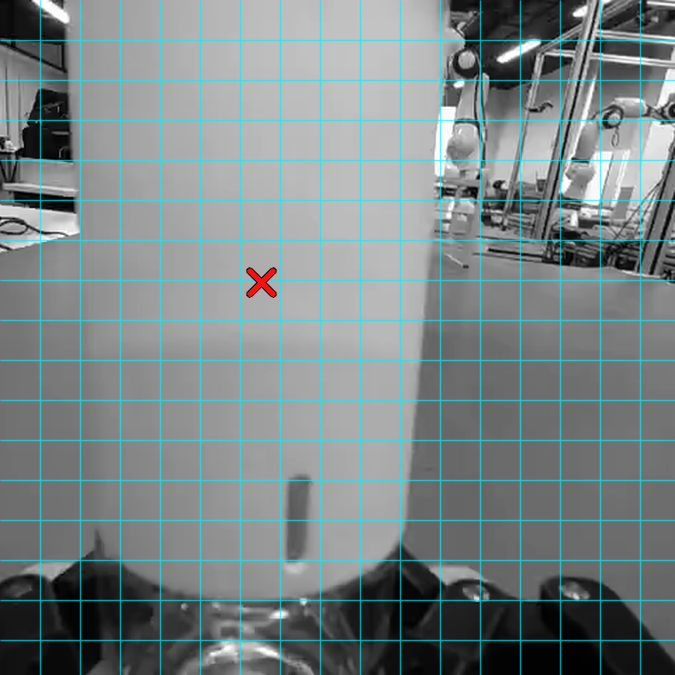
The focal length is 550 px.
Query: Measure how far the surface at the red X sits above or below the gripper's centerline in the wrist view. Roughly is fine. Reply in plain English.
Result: Jog 7 cm up.
